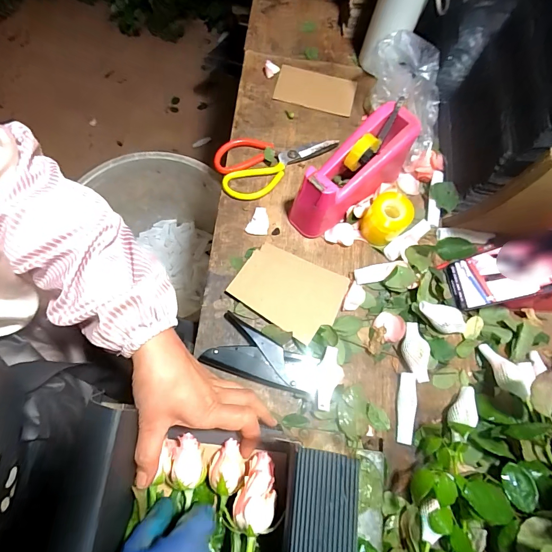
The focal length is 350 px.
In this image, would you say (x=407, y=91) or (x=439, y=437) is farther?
(x=407, y=91)

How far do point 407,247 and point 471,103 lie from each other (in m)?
0.327

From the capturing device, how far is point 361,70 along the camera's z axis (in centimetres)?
64.8

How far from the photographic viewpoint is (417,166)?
567 mm

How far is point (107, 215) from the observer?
333mm

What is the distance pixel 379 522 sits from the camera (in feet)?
1.334

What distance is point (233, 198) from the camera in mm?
549

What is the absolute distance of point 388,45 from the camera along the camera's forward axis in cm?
54.4

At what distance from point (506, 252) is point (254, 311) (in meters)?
0.355

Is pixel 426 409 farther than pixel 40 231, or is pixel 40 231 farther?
pixel 426 409

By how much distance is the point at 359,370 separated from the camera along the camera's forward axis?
19.04 inches

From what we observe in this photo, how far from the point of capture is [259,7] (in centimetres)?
68.6

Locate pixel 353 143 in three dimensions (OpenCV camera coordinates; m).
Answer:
(0.108, -0.185, 0.494)

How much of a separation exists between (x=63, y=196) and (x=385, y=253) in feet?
1.397

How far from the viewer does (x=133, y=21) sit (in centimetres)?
162.5

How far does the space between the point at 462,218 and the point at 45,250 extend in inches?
20.73

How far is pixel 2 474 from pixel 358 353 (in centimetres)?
39.7

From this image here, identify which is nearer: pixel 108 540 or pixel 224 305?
pixel 108 540

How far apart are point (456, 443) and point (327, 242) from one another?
31.3 centimetres

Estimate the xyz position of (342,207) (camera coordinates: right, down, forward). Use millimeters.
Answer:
(99, -101, 522)

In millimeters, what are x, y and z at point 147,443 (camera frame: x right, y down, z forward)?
(-117, 152, 313)

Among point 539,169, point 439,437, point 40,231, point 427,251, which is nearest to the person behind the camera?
point 40,231

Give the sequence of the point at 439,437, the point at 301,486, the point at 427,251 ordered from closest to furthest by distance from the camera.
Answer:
the point at 301,486
the point at 439,437
the point at 427,251
